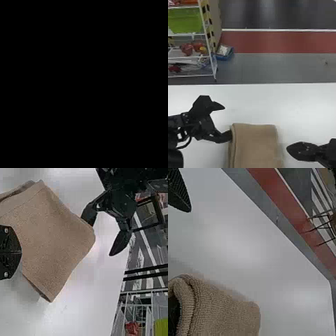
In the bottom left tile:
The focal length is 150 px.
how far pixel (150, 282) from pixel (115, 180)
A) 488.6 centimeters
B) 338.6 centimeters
A

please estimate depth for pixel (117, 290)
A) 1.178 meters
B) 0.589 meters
B

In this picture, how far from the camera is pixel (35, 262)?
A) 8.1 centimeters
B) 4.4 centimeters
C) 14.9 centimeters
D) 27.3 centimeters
D

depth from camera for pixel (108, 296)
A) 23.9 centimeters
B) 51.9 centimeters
B

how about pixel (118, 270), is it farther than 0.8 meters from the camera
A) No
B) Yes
A

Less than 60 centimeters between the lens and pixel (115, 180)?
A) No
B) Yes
B

